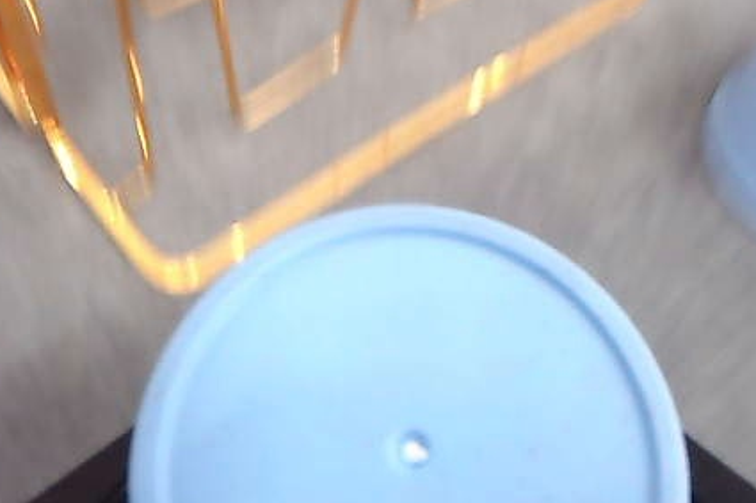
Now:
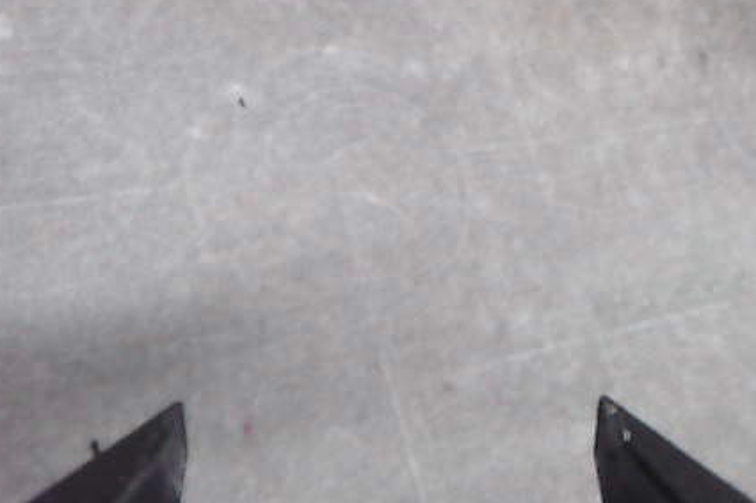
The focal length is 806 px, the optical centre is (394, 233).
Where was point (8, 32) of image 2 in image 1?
out of view
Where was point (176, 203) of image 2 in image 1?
out of view
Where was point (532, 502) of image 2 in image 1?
out of view
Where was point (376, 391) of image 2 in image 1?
out of view
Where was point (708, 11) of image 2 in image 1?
[670, 101]
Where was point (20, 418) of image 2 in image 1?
out of view
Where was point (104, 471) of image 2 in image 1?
on the gripper
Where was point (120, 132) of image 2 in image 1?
out of view
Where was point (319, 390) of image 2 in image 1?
out of view
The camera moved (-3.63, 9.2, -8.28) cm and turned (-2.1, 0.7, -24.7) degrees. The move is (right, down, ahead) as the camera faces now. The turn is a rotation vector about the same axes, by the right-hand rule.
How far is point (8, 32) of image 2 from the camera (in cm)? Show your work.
Same point in image 1: out of view, so can't triangulate
Depth: about 26.8 cm
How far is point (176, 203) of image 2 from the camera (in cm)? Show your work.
Same point in image 1: out of view, so can't triangulate
Depth: about 26.8 cm
